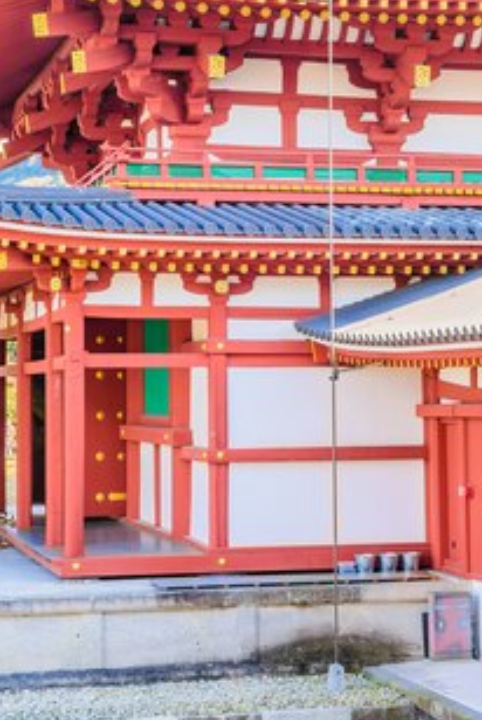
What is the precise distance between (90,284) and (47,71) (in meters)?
4.82

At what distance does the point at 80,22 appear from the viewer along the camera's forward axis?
17.4 m

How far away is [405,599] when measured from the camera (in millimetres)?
16541

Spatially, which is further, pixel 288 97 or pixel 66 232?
pixel 288 97

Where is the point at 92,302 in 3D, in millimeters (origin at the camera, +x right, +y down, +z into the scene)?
(-1548, -599, 16907)

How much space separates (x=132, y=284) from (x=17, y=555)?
15.9 ft

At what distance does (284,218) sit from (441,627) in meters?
4.56

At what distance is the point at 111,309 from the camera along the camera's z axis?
1691cm

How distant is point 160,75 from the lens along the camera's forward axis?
17.8m

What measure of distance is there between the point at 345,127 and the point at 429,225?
2112mm

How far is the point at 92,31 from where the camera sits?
687 inches

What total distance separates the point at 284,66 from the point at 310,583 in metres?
5.96

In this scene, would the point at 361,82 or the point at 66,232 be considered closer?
the point at 66,232

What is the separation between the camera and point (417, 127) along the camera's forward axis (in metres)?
18.9

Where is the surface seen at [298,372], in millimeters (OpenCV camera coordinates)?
(611, 135, 17257)

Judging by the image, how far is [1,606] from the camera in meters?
15.6

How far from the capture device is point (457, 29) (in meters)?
18.3

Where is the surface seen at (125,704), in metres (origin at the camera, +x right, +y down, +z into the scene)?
(-1.06, 3.16, 15.06)

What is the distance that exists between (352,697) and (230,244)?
4.59 meters

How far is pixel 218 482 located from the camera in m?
17.0
